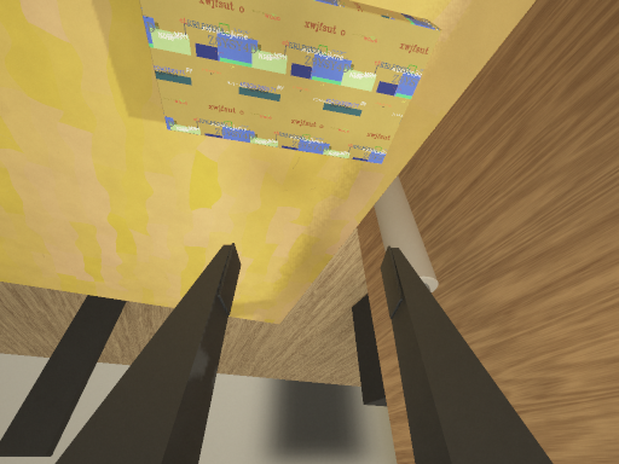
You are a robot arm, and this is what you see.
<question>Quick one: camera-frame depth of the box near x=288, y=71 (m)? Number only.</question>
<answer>0.244</answer>
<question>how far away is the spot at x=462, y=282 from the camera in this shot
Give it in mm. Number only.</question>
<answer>617</answer>
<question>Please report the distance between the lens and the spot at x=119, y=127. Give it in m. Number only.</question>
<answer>0.323</answer>
